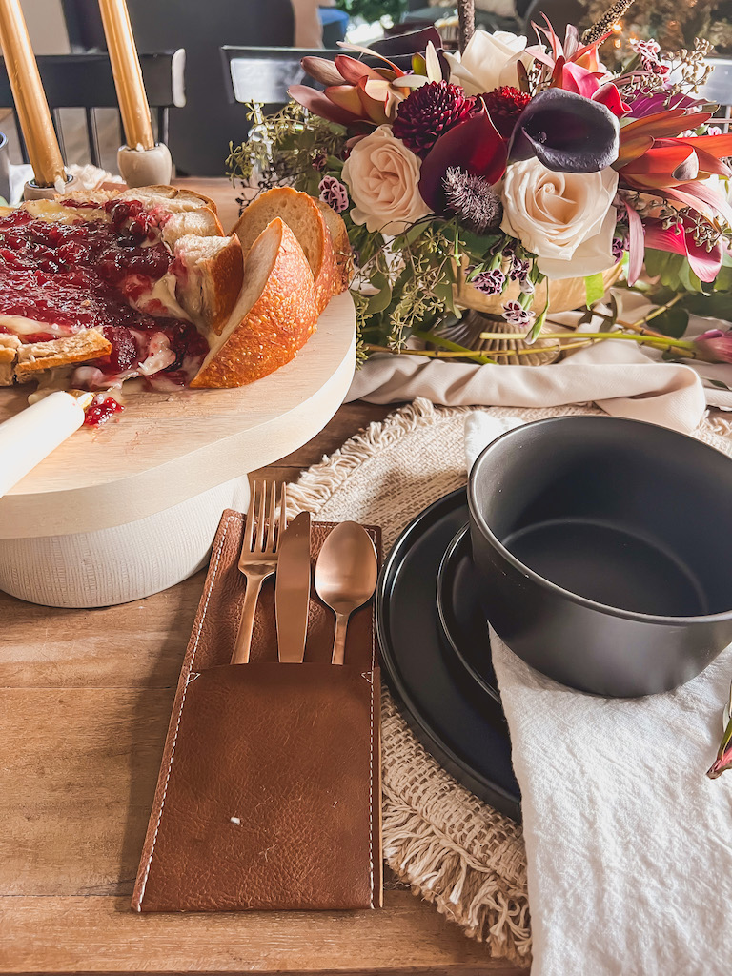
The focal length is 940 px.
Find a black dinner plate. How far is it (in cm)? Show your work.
Position in the image: (437, 663)
Endpoints: (405, 529), (514, 819)
Span in the image = √((514 − 405)² + (819 − 529)²) = 310 px
Physical span ≈ 15.2 cm
Distance from the camera = focal length × physical span / span in the image = 940 × 15.2 / 310 = 46.1 cm
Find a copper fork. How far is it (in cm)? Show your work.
Position in the image: (258, 556)
Endpoints: (239, 662), (273, 481)
Span in the image = √((273 − 239)² + (662 − 481)²) = 184 px
Physical span ≈ 10.7 cm
Distance from the camera = focal length × physical span / span in the image = 940 × 10.7 / 184 = 54.7 cm
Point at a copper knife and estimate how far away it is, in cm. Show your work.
Position in the image: (294, 590)
Endpoints: (288, 661), (301, 512)
Span in the image = √((301 − 288)² + (661 − 512)²) = 150 px
Physical span ≈ 8.2 cm
Distance from the camera = focal length × physical span / span in the image = 940 × 8.2 / 150 = 51.4 cm
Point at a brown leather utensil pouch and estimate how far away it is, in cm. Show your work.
Position in the image: (267, 762)
Endpoints: (254, 905), (314, 525)
Span in the image = √((314 − 254)² + (905 − 525)²) = 385 px
Physical span ≈ 17.8 cm
Distance from the camera = focal length × physical span / span in the image = 940 × 17.8 / 385 = 43.5 cm
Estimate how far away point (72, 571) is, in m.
0.524
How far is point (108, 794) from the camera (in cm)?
44.8
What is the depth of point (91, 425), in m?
0.492
